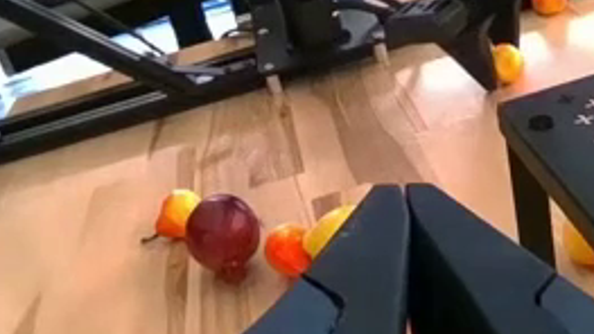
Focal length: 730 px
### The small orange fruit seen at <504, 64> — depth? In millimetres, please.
579 mm

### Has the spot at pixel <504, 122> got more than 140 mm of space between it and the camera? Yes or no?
yes

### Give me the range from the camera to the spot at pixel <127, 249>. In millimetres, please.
536 mm

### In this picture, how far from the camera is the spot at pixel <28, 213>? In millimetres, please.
627 mm

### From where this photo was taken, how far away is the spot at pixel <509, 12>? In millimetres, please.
581 mm

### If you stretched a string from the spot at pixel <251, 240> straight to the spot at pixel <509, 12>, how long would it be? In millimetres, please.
290 mm

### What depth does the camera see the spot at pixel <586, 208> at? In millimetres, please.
220 mm

